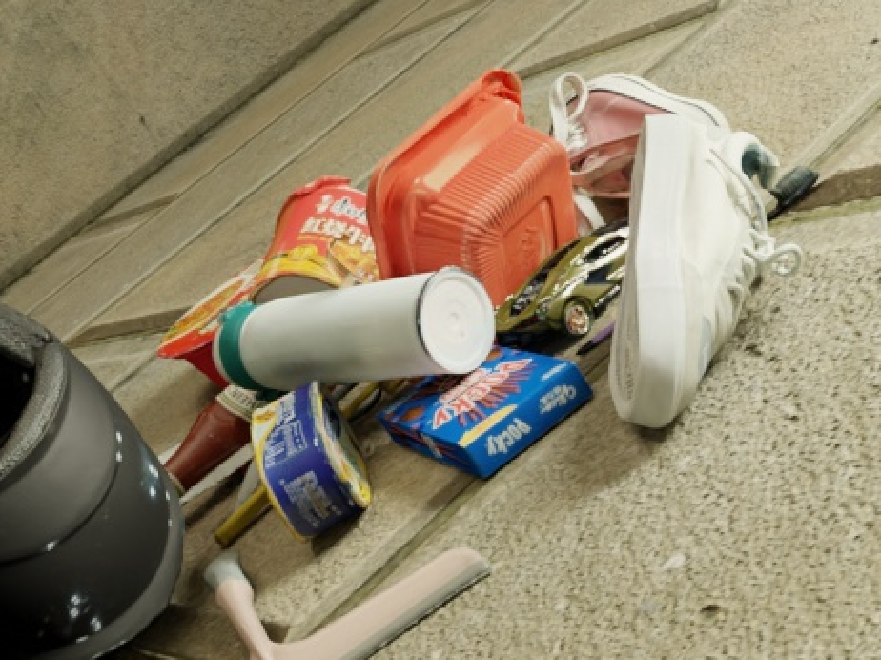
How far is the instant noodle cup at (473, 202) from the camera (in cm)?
119.6
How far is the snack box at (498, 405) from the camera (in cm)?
108.4
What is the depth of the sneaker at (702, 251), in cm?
97.6
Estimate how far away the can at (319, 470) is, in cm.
112.0
